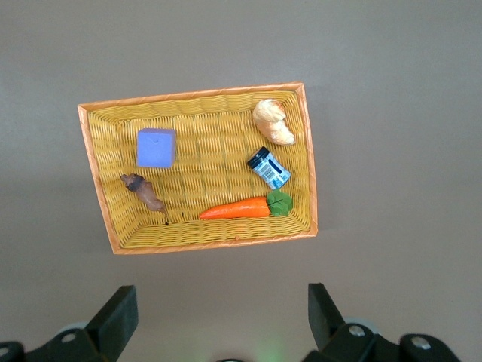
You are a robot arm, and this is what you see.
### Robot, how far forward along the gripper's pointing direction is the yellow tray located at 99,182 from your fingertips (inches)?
14.1 inches

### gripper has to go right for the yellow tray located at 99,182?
no

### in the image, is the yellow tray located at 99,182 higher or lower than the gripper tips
higher

